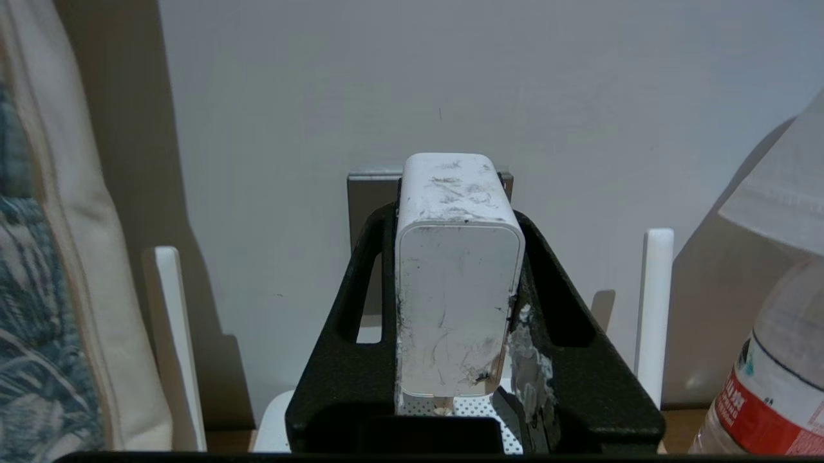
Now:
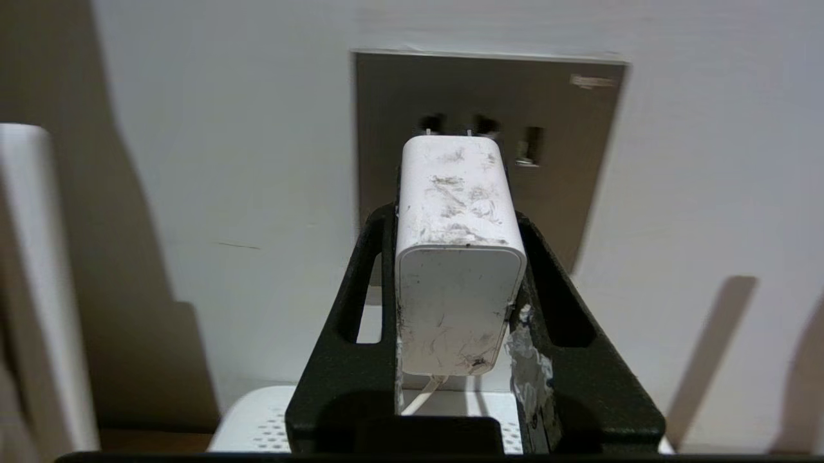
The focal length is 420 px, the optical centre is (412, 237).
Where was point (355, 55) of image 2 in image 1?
[347, 180]
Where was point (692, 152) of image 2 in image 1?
[562, 221]
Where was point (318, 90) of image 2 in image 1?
[323, 196]
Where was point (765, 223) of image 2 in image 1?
[613, 260]
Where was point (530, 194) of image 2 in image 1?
hidden
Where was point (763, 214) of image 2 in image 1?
[611, 255]
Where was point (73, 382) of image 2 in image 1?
[191, 395]
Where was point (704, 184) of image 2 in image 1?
[572, 240]
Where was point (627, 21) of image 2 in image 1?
[511, 151]
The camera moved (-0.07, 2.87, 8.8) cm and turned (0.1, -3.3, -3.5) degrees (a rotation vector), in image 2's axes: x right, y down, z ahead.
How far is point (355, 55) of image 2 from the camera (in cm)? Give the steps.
In image 1: (347, 180)
Lens distortion: small
With the camera's turn undone = (347, 180) rotated by (-0.1, 3.3, 3.5) degrees = (375, 178)
Parallax in y = 178 - 55 = 123 px
Pixels from centre = 178 - 237 = -59 px
Depth = (focal length * move down - pixels from centre * move ahead) / parallax = (420 * 2.87 - (-59) * 8.8) / 123 = (1205.4 - (-519.2)) / 123 = 1724.6 / 123 = 14.0 cm
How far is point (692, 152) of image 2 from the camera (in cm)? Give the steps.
In image 1: (562, 221)
Lens distortion: small
With the camera's turn undone = (562, 221) rotated by (-0.1, 3.3, 3.5) degrees = (591, 232)
Parallax in x = 591 - 692 = -101 px
Pixels from centre = 591 - 412 = 179 px
Depth = (focal length * move right - pixels from centre * move ahead) / parallax = (420 * (-0.07) - 179 * 8.8) / (-101) = (-29.4 - 1575.2) / (-101) = -1604.6 / (-101) = 15.9 cm
